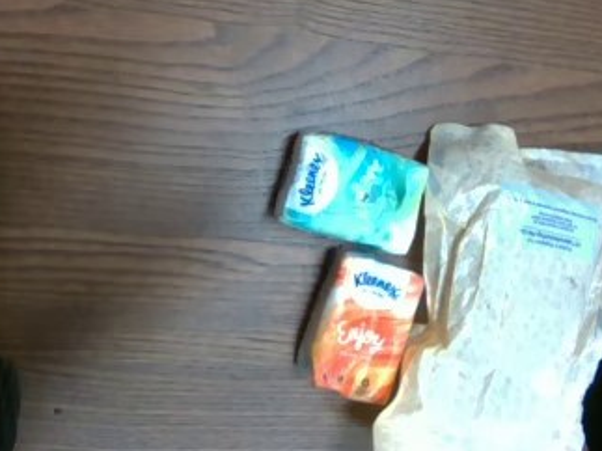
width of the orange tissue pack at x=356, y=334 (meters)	0.05
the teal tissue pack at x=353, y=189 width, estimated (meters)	0.05
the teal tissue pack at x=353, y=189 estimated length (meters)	0.08
